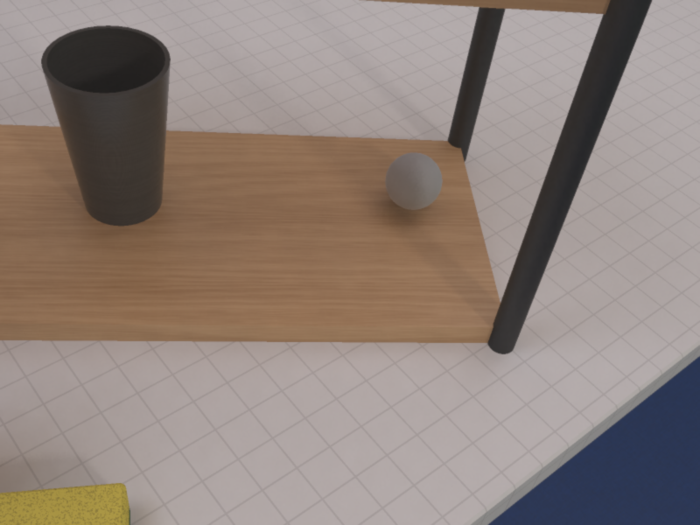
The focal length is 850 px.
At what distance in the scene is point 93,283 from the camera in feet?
1.718

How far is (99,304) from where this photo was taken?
0.513 metres

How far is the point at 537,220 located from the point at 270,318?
17.2 centimetres

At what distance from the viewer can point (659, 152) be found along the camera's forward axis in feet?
2.316

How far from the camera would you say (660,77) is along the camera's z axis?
0.787m

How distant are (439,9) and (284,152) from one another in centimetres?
29.5

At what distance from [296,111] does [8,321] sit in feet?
0.973

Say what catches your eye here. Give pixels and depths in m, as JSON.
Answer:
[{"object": "ball", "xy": [413, 181], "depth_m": 0.572}, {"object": "cup", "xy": [112, 122], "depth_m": 0.489}]

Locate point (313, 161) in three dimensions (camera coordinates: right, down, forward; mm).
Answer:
(-27, -75, 627)

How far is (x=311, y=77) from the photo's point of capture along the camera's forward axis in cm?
72.9

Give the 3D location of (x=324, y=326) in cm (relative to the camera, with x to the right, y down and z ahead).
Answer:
(-1.6, 4.0, 52.0)

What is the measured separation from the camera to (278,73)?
2.385 feet

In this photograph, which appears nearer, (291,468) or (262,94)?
(291,468)

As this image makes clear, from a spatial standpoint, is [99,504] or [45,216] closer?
[99,504]

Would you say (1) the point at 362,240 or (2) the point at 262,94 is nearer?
(1) the point at 362,240

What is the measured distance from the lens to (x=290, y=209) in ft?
1.930

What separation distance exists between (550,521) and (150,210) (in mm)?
855

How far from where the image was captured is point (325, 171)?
621mm
